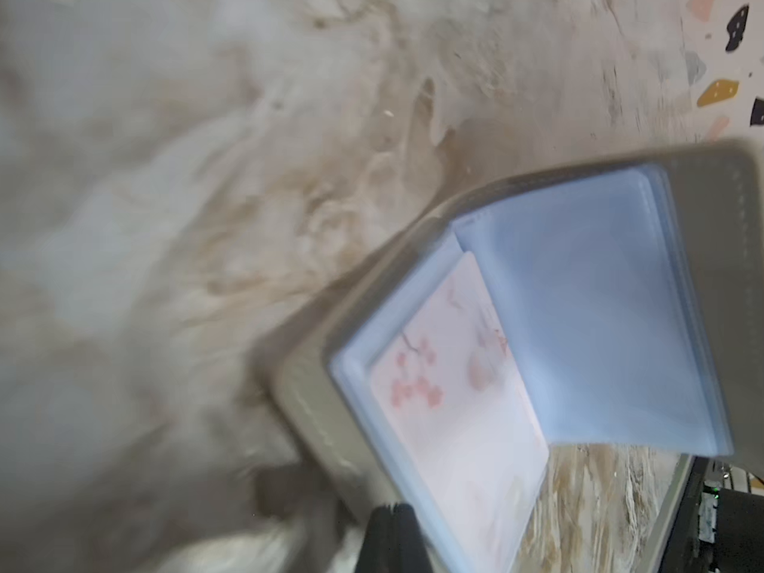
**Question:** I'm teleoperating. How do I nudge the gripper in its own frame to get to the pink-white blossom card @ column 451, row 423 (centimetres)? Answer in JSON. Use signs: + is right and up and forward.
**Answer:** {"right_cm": 1.6, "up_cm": 1.4, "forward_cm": 1.9}

